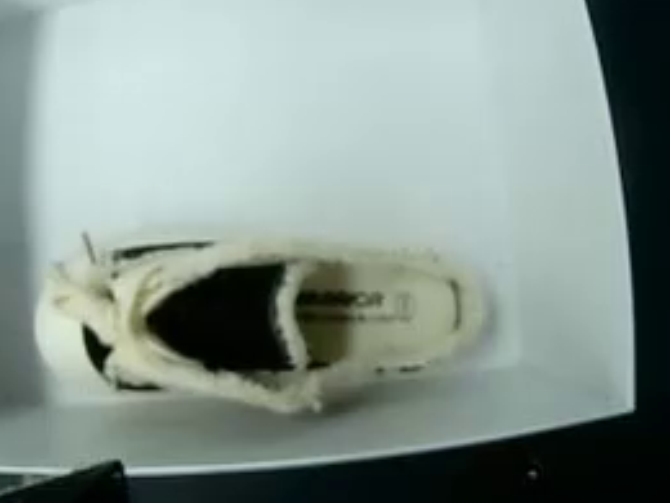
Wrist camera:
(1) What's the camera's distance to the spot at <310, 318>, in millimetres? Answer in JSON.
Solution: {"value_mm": 317}
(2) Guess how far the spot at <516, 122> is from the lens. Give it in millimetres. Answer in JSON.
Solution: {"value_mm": 317}
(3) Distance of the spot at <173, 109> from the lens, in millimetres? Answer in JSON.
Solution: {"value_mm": 344}
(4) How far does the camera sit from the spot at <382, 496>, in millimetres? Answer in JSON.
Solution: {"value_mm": 336}
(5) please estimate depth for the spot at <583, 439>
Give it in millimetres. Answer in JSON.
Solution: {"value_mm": 343}
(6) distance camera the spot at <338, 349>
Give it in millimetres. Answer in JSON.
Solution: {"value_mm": 315}
